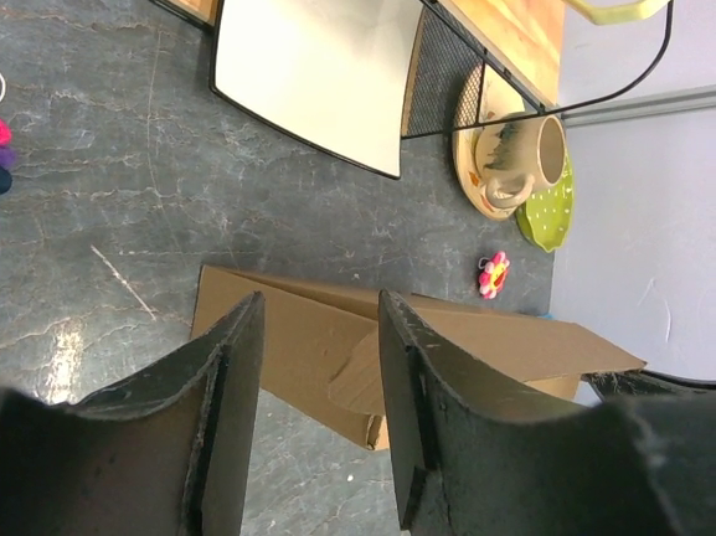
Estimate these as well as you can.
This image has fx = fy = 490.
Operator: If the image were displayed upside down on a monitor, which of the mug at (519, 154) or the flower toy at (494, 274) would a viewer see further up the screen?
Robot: the flower toy
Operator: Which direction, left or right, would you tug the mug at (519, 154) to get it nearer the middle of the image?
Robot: left
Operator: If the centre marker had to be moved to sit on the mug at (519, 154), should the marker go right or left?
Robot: right
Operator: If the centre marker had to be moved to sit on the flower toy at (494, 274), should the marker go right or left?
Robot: right
